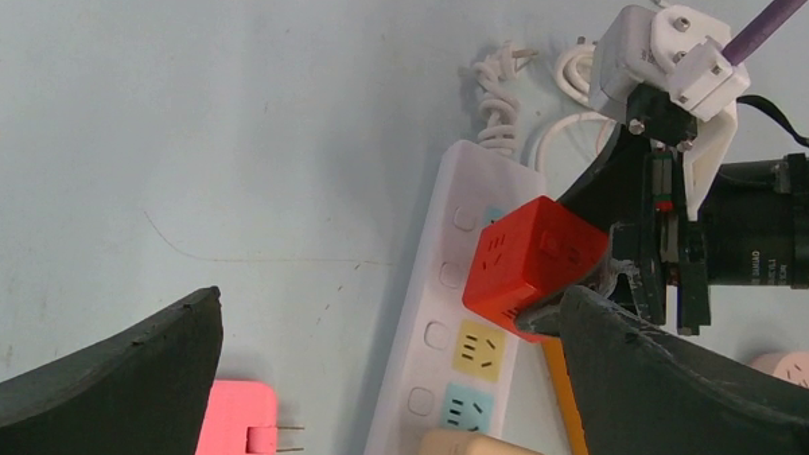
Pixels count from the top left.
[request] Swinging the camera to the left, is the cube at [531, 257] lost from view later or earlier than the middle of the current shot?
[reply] Earlier
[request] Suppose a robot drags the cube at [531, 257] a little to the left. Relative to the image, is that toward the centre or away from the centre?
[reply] Toward the centre
